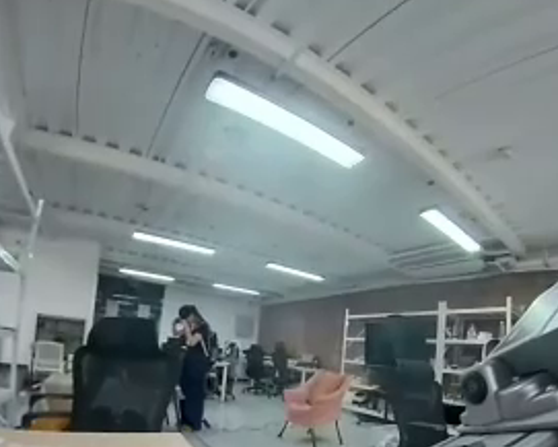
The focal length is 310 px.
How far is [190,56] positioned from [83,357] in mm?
1977

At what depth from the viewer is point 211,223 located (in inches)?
177.88

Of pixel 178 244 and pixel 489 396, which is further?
pixel 178 244

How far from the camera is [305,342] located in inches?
189.42

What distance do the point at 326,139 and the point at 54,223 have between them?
4.382m

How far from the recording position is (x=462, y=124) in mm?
2238

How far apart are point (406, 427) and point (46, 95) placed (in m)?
3.729

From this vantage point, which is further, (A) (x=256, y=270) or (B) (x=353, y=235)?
(A) (x=256, y=270)

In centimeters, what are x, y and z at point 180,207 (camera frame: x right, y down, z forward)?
(-128.8, -25.2, 414.7)

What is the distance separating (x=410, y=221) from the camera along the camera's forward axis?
3720 millimetres

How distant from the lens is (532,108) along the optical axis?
6.128ft

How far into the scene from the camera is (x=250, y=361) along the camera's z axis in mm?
4558

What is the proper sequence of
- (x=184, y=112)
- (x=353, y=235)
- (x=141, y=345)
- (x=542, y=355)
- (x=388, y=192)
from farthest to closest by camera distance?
(x=353, y=235)
(x=388, y=192)
(x=184, y=112)
(x=141, y=345)
(x=542, y=355)

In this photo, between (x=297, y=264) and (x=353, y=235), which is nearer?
(x=353, y=235)

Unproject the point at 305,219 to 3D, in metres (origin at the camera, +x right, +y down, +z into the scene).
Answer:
(0.336, -0.058, 4.034)

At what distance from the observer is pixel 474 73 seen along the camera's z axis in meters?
1.812

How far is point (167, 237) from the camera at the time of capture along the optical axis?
15.076 ft

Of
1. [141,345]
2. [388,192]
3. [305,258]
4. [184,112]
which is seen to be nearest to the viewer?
[141,345]

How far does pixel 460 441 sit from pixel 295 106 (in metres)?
2.541

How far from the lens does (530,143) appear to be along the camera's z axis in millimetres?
2147

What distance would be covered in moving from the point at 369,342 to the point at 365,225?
6.023 ft

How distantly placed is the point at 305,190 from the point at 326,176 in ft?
1.292

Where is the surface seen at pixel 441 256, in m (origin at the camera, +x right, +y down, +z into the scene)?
(2.277, 0.356, 4.111)
